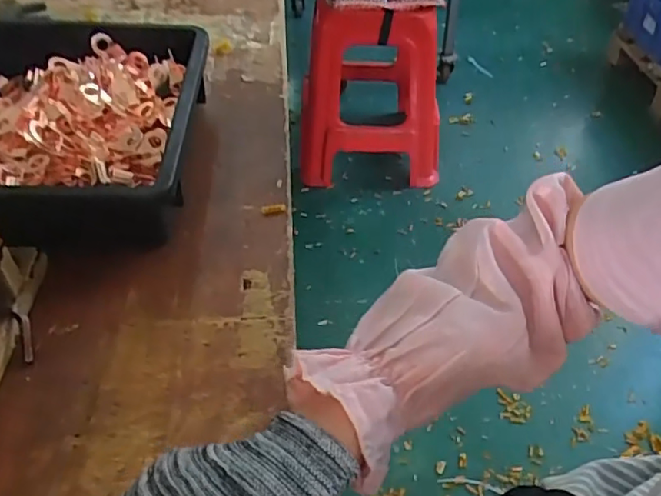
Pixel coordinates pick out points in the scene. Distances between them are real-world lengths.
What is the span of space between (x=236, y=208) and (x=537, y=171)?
1.586m

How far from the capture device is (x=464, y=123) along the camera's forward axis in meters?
1.989

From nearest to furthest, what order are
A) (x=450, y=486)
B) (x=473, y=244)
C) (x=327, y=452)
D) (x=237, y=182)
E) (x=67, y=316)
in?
(x=327, y=452), (x=473, y=244), (x=67, y=316), (x=237, y=182), (x=450, y=486)

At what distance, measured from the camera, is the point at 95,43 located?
0.574 m

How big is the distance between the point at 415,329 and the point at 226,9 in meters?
0.608

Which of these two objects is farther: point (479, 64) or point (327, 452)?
point (479, 64)

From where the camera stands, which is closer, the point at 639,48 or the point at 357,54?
the point at 357,54

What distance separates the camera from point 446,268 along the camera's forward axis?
0.347 meters

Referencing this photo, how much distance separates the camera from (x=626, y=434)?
1.122 metres

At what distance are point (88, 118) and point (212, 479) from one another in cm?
35.1

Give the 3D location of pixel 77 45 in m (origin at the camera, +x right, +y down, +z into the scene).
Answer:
(-0.232, -0.186, 0.576)

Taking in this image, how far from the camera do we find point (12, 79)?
0.587m

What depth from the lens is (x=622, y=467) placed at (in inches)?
17.46

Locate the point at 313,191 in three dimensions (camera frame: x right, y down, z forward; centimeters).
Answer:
(-4.4, -16.0, 170.7)

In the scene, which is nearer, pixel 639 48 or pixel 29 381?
pixel 29 381

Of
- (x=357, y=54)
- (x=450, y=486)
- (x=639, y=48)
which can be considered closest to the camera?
(x=450, y=486)

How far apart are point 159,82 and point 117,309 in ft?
0.714

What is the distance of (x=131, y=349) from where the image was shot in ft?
1.278

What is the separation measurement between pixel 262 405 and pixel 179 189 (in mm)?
198

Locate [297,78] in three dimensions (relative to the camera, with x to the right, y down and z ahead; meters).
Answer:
(-0.117, -0.615, 2.195)

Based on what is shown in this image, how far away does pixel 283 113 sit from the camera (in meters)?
0.599

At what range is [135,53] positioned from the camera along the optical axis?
0.554m

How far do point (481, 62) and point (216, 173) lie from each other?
2144 millimetres
